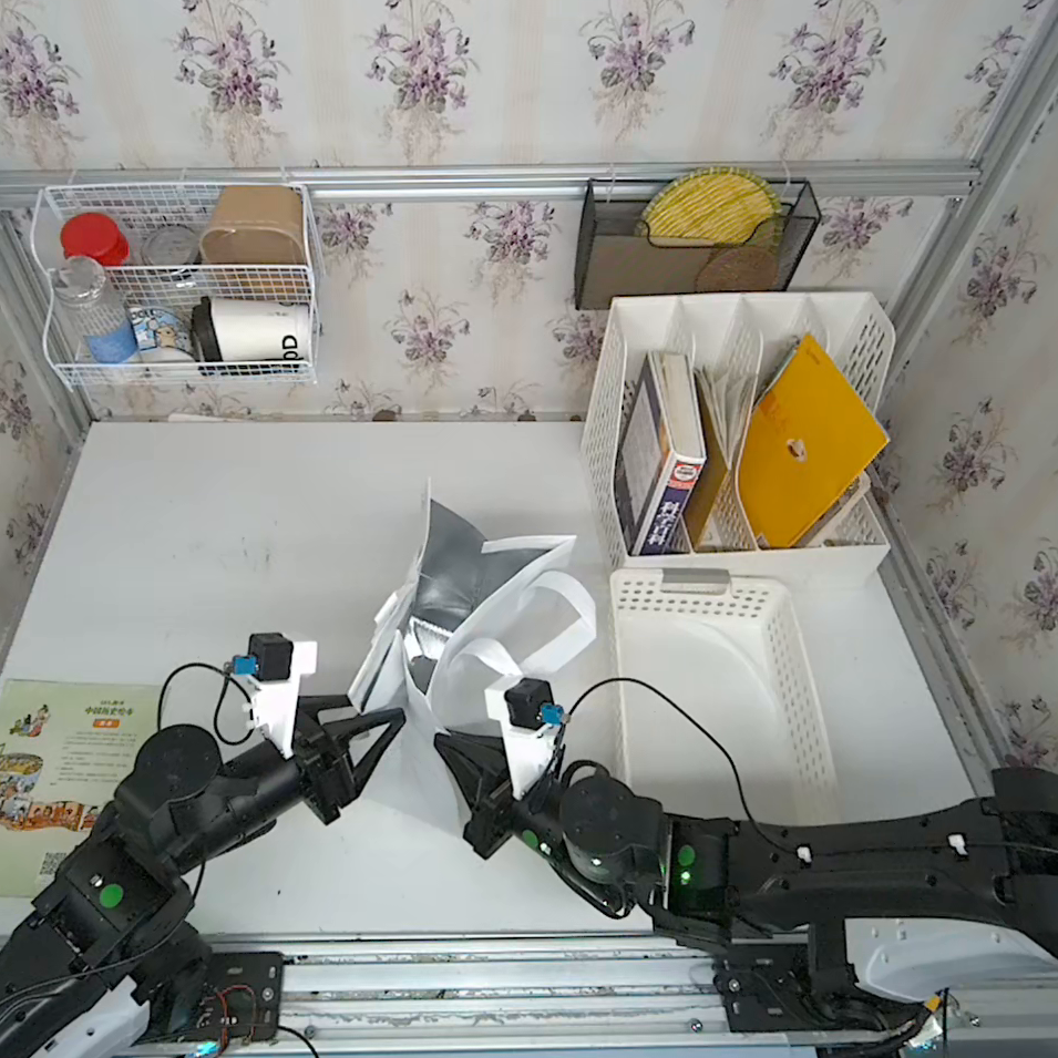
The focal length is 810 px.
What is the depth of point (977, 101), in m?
0.920
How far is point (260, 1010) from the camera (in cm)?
73.4
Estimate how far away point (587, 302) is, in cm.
100.6
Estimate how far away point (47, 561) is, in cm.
107.7
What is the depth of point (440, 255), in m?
1.073
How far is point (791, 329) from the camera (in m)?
1.015
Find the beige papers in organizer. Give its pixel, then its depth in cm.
(729, 398), 93.0 cm
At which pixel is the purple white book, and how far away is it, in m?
(656, 475), 0.890 m
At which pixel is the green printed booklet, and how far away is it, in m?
(50, 757), 0.896 m
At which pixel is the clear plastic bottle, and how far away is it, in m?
(93, 321), 0.928 m
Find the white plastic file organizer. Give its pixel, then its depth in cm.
(728, 434), 89.4 cm
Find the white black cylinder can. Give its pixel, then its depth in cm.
(244, 329), 95.1 cm
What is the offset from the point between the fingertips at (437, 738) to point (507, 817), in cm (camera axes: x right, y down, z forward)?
5.8, 4.0, -7.7
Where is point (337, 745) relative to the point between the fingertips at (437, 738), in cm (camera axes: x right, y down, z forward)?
-7.6, -2.7, -10.5
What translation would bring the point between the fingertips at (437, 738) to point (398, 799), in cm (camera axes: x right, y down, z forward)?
-4.1, 9.7, 11.2
